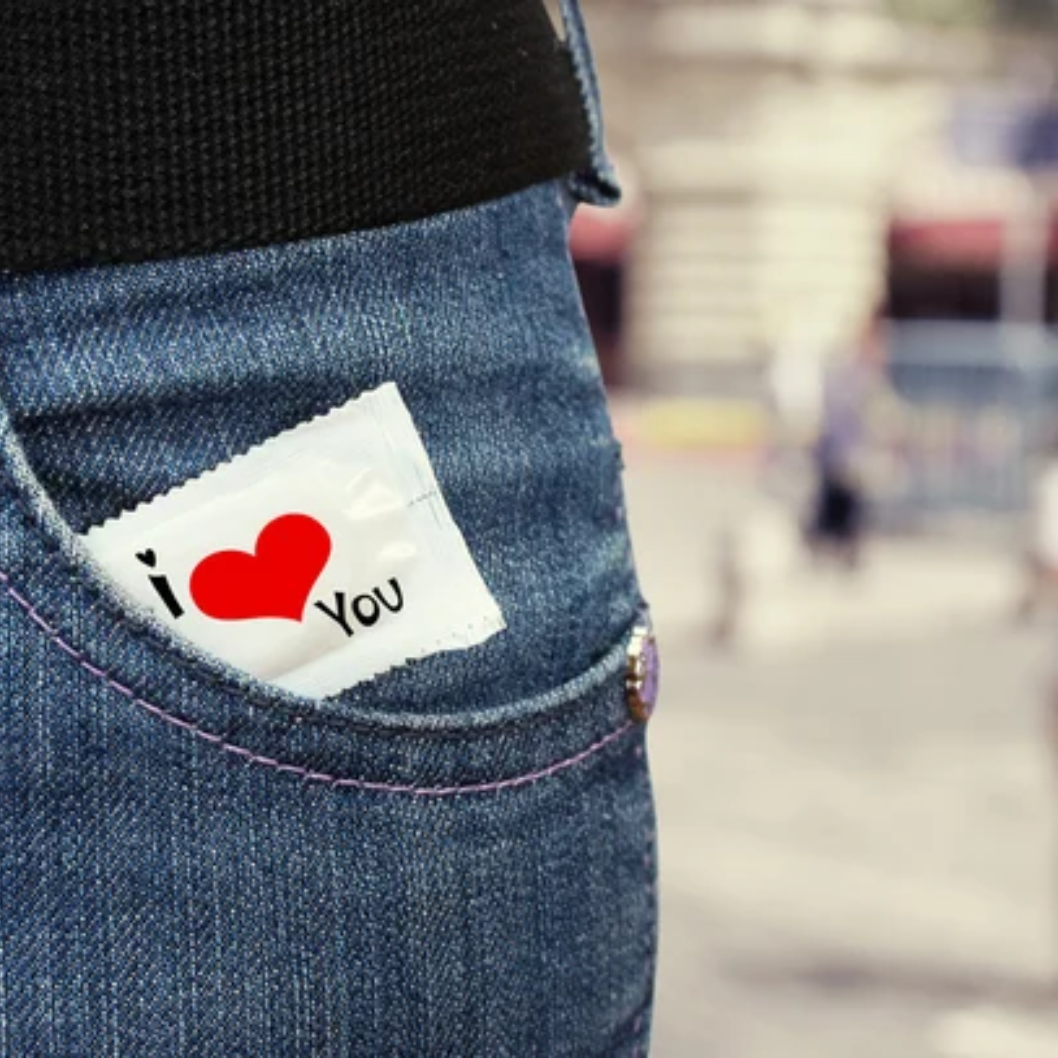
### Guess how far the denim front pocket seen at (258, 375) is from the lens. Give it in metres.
Its depth is about 0.542 m.

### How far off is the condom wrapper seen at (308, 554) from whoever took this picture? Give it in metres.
The camera is 0.555 m from the condom wrapper seen at (308, 554).

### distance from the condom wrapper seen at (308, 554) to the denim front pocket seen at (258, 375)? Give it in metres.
Close to 0.032 m.

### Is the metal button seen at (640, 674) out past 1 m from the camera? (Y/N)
N.

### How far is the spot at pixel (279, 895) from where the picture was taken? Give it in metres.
Somewhere near 0.532 m.

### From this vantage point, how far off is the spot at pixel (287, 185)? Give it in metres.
I'd estimate 0.545 m.

